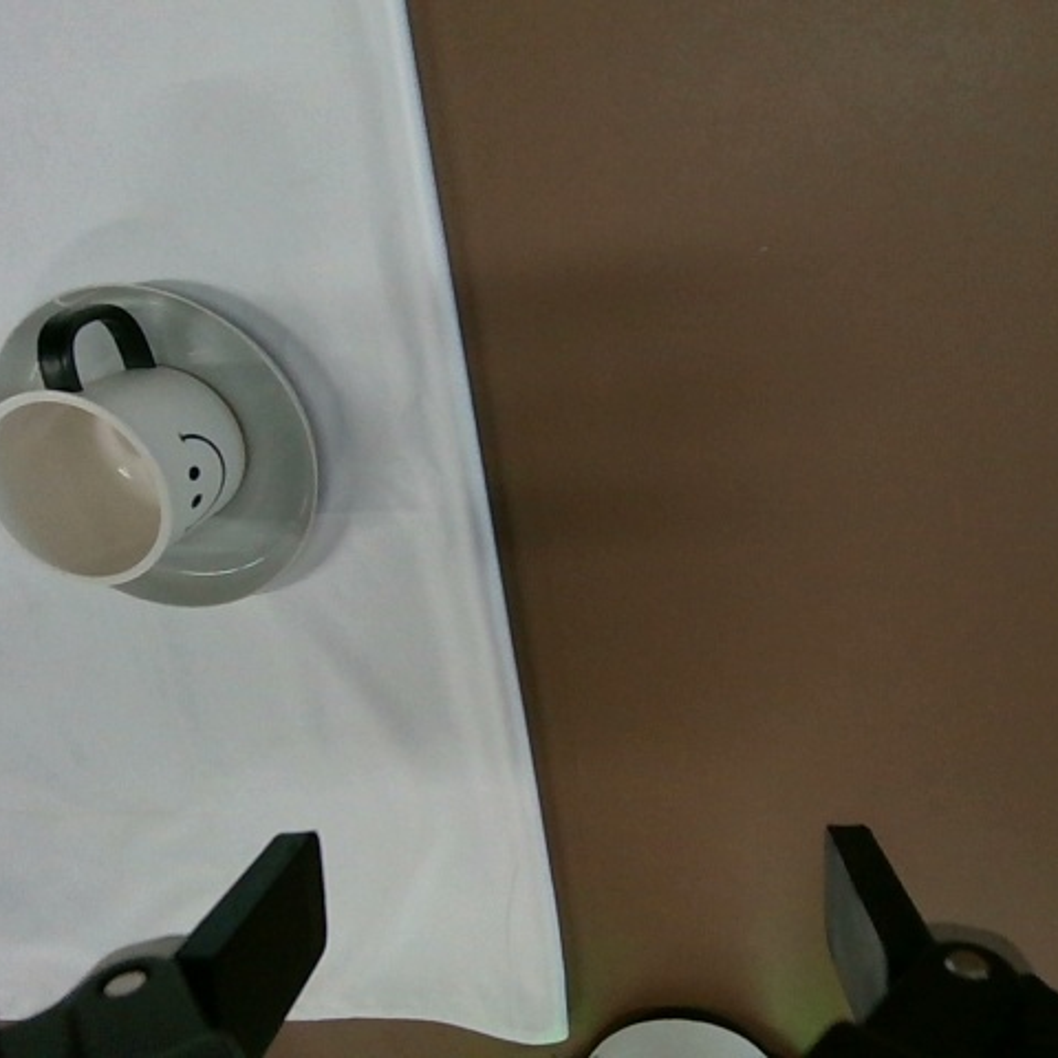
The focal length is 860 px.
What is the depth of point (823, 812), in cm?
52.9
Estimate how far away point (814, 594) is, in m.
0.474
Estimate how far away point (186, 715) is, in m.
0.553
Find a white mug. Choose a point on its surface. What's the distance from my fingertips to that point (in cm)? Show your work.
Where the fingertips would meet: pixel (575, 843), depth: about 16.4 cm
White mug: pixel (104, 472), depth: about 47.8 cm
Ahead = object depth - fingertip depth = 47.8 - 16.4 = 31.4 cm
Right of the fingertips: about -28.7 cm
Down from the fingertips: about -9.3 cm
Straight-line distance = sqrt(ahead^2 + right^2 + down^2) = sqrt(31.4^2 + (-28.7)^2 + (-9.3)^2) = 43.5 cm
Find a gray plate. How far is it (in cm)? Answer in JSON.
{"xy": [245, 545], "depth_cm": 48.9}
